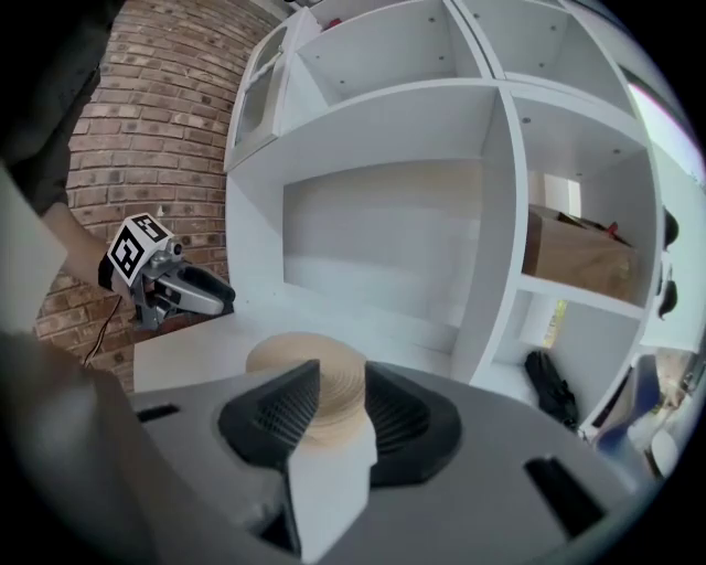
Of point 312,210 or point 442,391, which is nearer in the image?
point 442,391

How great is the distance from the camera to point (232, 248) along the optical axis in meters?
0.508

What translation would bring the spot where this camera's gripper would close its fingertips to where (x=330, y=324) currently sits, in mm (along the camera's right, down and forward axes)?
(-54, 91, 434)

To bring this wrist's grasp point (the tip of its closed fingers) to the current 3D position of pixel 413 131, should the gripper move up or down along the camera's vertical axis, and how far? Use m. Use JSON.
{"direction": "up", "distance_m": 0.347}

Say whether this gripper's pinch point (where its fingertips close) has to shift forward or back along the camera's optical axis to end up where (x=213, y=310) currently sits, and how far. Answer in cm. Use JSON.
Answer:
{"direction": "forward", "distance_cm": 8.2}

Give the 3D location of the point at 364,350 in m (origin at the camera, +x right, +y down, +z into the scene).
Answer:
(0.042, 0.181, 0.420)

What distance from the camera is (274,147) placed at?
1.047ft

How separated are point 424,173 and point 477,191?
0.545ft

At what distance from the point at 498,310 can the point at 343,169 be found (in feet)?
1.759

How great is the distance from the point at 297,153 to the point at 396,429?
0.534 metres

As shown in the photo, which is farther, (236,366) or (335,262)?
(335,262)

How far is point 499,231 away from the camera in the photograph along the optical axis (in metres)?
0.186

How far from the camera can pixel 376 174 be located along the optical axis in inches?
19.97

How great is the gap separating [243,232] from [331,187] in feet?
1.235

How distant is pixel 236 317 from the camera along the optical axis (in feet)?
1.712

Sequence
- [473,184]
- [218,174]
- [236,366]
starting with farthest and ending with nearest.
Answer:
[218,174], [473,184], [236,366]

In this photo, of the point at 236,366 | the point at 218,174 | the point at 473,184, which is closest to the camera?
the point at 236,366

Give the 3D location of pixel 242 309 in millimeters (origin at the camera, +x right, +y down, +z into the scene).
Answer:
(-411, 107, 576)

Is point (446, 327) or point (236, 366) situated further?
point (446, 327)

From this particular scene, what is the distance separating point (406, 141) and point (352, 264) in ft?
1.414

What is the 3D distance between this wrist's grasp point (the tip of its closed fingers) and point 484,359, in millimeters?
203

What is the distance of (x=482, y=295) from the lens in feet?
0.785

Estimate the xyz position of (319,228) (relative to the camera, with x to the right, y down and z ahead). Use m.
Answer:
(-0.123, -0.222, 0.675)

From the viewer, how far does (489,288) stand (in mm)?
208

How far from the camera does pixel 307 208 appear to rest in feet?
2.253

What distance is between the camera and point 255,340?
16.46 inches

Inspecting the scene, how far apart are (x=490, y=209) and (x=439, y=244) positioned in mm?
231
